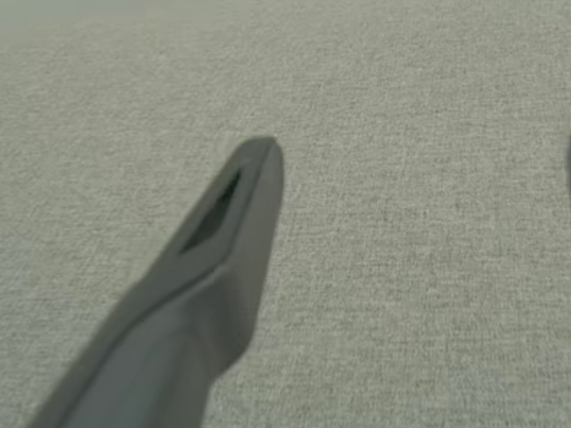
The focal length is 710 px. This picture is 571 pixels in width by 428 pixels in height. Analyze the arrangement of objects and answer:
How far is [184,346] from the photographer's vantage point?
81mm

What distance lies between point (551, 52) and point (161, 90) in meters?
0.202

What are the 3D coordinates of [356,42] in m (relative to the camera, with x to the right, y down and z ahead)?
(0.038, -0.092, 0.379)

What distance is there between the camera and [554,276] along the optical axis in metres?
0.231

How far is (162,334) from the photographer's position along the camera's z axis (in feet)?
0.263

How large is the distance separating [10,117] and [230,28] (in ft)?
0.432

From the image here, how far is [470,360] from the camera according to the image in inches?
8.67

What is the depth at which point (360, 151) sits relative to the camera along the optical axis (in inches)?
11.88

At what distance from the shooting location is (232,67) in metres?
0.388

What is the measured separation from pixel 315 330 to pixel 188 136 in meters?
0.136

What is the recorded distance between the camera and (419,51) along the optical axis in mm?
354

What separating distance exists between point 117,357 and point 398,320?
17.0 centimetres

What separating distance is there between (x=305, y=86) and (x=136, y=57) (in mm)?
126

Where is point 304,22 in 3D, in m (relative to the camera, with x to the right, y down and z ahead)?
(0.010, -0.114, 0.420)

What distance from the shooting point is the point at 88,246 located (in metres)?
0.304

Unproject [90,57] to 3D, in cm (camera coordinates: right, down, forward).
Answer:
(-11.7, -9.6, 44.4)

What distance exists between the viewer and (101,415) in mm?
73
